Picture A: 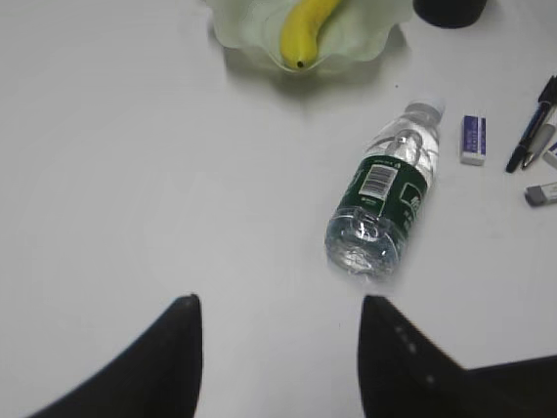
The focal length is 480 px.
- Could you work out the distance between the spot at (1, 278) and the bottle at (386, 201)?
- approx. 309 millimetres
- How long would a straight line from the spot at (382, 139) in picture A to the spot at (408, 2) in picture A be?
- approx. 174 millimetres
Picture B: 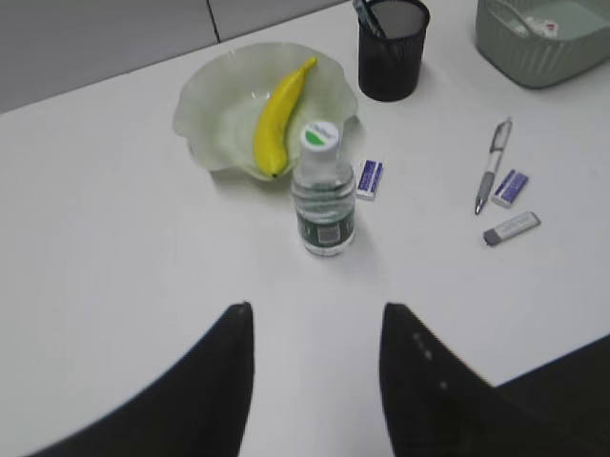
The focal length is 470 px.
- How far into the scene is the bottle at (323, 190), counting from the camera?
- approx. 389 millimetres
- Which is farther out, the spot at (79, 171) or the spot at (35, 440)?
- the spot at (79, 171)
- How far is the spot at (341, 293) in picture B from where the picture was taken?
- approx. 475 millimetres
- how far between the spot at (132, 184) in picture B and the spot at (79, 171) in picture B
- approx. 77 millimetres
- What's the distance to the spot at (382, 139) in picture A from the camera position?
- approx. 404 millimetres
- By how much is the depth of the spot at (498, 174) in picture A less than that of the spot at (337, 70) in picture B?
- 137 millimetres
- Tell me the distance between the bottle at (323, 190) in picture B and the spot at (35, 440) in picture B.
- approx. 345 millimetres
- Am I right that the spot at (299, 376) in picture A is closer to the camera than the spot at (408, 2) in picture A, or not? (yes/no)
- yes
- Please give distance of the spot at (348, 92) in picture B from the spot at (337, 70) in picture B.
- approx. 40 millimetres
